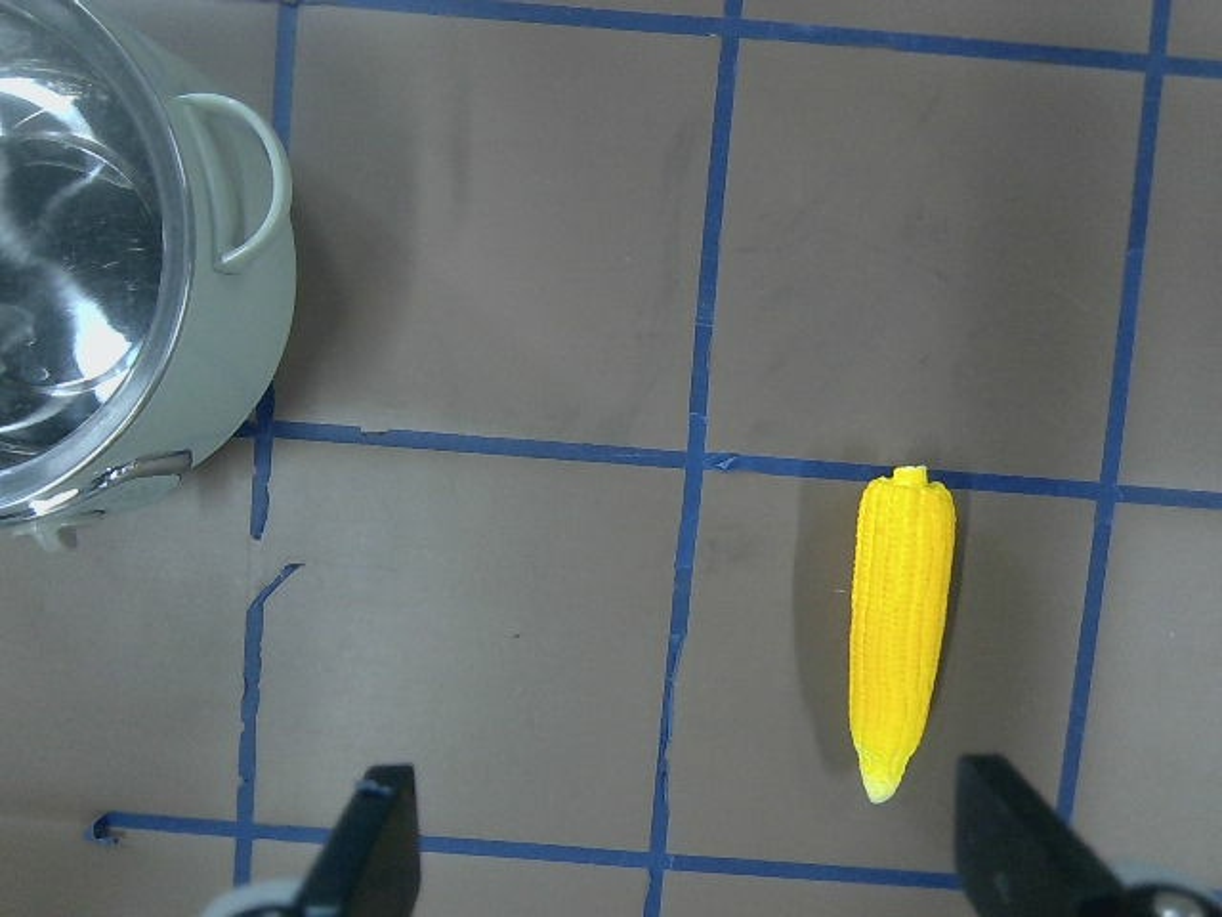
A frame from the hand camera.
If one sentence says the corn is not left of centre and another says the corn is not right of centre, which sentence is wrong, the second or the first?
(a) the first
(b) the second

b

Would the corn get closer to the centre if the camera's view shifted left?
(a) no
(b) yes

a

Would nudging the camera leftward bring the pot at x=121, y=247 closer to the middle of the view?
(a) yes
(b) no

a

